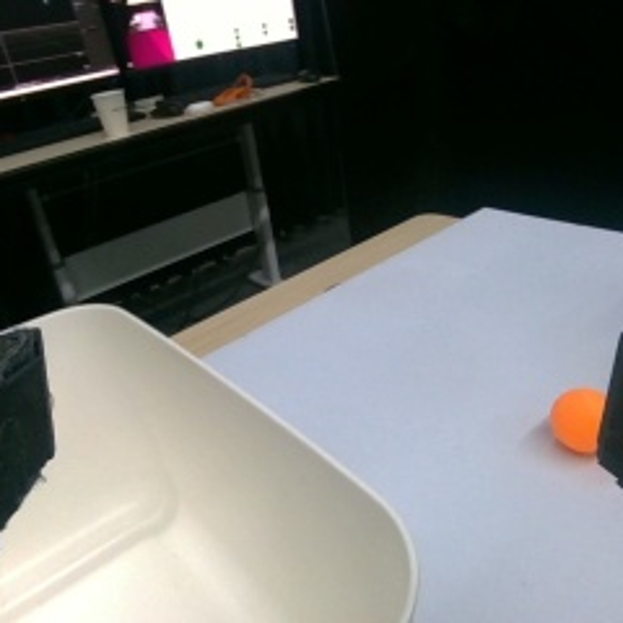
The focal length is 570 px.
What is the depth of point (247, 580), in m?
0.30
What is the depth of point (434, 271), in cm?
61.7
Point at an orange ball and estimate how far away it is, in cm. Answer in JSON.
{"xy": [580, 406], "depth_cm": 34.7}
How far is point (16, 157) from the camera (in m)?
1.28
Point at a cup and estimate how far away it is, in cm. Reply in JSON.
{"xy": [107, 99], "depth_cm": 128.3}
